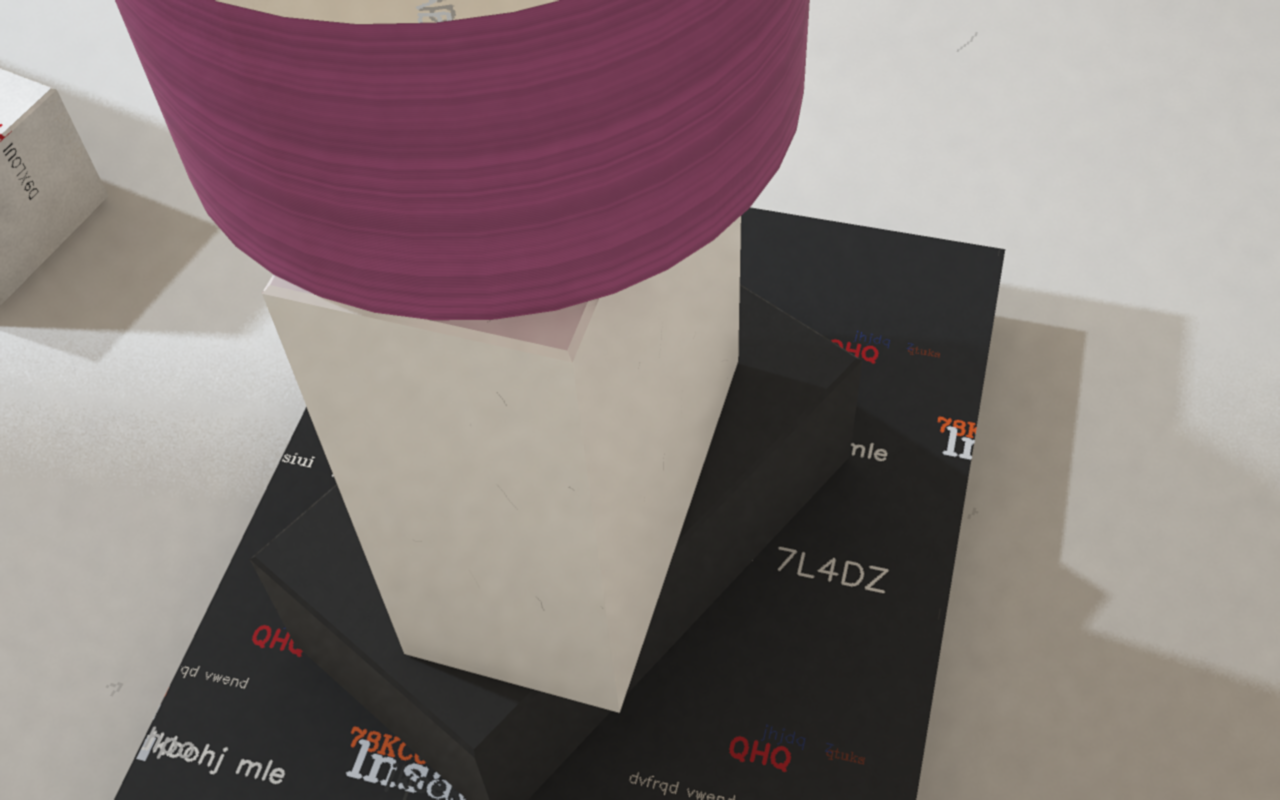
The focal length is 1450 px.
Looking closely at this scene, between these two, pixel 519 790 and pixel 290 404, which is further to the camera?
pixel 290 404

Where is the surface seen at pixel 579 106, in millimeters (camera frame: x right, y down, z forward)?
(-6, -27, 134)

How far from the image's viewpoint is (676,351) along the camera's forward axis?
205mm

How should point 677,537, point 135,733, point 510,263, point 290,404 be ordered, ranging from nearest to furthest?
point 510,263 < point 677,537 < point 135,733 < point 290,404

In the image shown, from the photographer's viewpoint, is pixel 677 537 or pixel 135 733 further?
pixel 135 733

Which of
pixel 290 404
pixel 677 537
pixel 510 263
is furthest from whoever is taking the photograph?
pixel 290 404

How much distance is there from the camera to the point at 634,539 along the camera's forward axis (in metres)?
0.21

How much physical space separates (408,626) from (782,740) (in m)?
0.07

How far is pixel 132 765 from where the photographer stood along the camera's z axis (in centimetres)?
26.0

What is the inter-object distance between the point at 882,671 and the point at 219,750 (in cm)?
12.1

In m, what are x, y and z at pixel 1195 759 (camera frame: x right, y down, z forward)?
(0.105, 0.068, 0.274)

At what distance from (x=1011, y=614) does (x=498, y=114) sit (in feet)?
0.65

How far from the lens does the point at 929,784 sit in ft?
0.90

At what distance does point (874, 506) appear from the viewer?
284 millimetres

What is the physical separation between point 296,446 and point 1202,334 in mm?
205

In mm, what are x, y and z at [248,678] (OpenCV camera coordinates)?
(-73, 52, 268)

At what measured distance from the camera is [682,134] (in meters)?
0.14

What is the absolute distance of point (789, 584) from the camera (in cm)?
27.5

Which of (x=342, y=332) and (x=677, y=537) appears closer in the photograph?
(x=342, y=332)

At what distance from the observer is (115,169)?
380mm

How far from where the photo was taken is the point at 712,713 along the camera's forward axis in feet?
0.85

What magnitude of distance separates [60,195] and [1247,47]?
12.25 inches
